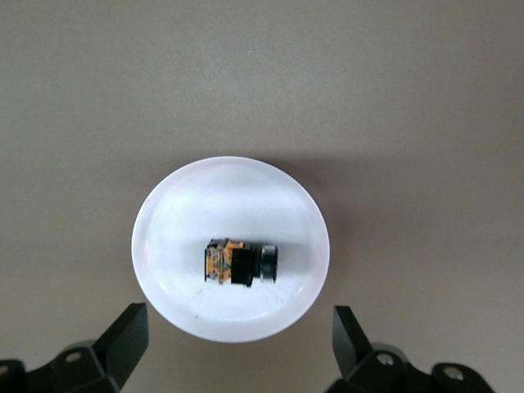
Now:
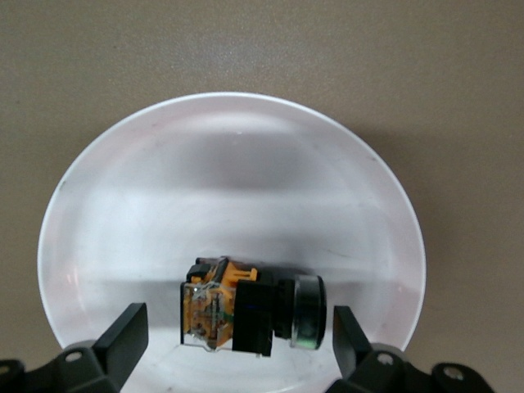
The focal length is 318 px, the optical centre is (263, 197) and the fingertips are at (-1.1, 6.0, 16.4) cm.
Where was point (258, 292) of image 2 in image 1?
[243, 253]
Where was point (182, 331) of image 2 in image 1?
[206, 273]
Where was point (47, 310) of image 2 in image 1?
[135, 267]
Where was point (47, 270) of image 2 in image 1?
[136, 246]
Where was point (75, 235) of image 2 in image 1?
[149, 227]
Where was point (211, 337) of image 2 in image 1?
[220, 277]
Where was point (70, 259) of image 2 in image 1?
[146, 239]
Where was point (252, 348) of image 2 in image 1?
[241, 281]
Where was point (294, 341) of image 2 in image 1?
[262, 278]
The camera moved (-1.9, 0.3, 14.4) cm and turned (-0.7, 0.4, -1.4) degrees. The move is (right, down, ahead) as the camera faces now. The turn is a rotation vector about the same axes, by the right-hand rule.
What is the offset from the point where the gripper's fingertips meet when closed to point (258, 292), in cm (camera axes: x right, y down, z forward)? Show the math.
Same point in image 1: (243, 253)
Lens distortion: small
Without the rotation = (243, 253) rotated by (0.7, -0.4, 1.4) degrees = (240, 248)
Parallax in y = 248 - 292 = -44 px
Pixels from centre = 248 - 197 = 51 px
Depth = (focal length × move down - pixels from centre × move ahead) / parallax = (318 × 0.3 - 51 × 14.4) / (-44) = (95.4 - 734.4) / (-44) = -639 / (-44) = 14.5 cm
Right of the camera = (x - centre x) × depth / focal length = (258 - 263) × 14.5 / 318 = -0.2 cm
Down from the camera = (y - centre y) × depth / focal length = (292 - 197) × 14.5 / 318 = 4.3 cm
From the fingertips = (right, down, depth) - fingertips = (-0.2, 4.3, 14.5) - (-1.1, 6.0, 16.4) = (0.9, -1.7, -1.9) cm
Between the fingers? no
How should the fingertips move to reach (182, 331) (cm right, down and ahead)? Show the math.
Same point in image 1: (206, 273)
Lens distortion: small
Without the rotation = (206, 273) rotated by (0.7, -0.4, 1.4) degrees = (202, 268)
Parallax in y = 268 - 331 = -63 px
Pixels from centre = 268 - 197 = 71 px
Depth = (focal length × move down - pixels from centre × move ahead) / parallax = (318 × 0.3 - 71 × 14.4) / (-63) = (95.4 - 1022.4) / (-63) = -927 / (-63) = 14.7 cm
Right of the camera = (x - centre x) × depth / focal length = (182 - 263) × 14.7 / 318 = -3.7 cm
Down from the camera = (y - centre y) × depth / focal length = (331 - 197) × 14.7 / 318 = 6.2 cm
From the fingertips = (right, down, depth) - fingertips = (-3.7, 6.2, 14.7) - (-1.1, 6.0, 16.4) = (-2.6, 0.2, -1.7) cm
Between the fingers? maybe
